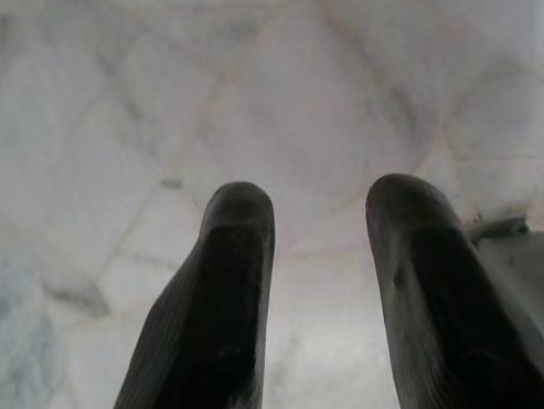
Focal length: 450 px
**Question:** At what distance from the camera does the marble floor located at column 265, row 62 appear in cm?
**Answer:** Close to 65 centimetres.

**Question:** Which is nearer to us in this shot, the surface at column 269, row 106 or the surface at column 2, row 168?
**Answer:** The surface at column 269, row 106, I think.

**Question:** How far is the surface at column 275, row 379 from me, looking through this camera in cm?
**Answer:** Close to 69 centimetres.

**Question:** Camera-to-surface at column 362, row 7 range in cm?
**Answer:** Depth: 63 centimetres.

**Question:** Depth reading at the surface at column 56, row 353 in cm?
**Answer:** The camera is 74 centimetres from the surface at column 56, row 353.

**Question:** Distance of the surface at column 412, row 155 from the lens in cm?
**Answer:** The camera is 63 centimetres from the surface at column 412, row 155.

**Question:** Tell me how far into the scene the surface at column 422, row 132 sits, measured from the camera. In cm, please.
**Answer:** About 63 centimetres from the camera.

